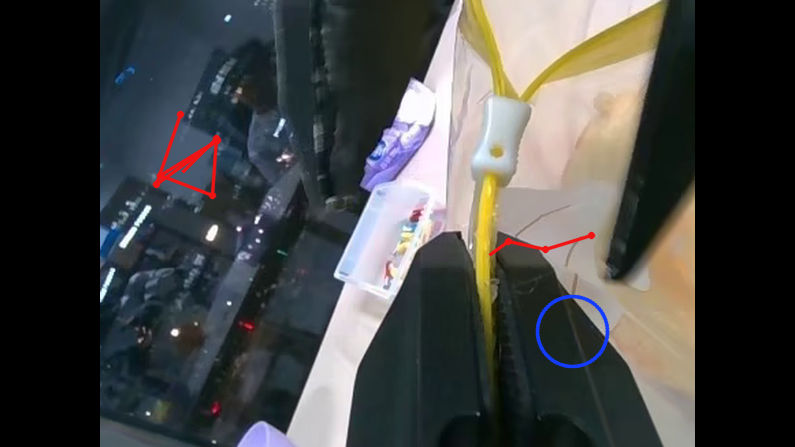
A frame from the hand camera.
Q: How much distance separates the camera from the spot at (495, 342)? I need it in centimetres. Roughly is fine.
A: 7
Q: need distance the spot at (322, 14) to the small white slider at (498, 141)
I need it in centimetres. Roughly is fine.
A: 3
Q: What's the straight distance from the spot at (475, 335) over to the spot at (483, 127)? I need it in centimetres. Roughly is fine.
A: 3
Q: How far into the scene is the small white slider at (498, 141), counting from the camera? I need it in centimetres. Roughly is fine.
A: 8
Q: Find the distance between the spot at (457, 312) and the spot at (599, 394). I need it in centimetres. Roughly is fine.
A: 2
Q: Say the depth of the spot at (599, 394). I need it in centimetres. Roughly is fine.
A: 6
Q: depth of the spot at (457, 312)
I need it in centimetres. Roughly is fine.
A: 7
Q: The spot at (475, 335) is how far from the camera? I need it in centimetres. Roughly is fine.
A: 7
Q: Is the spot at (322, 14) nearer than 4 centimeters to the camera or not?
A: Nope.
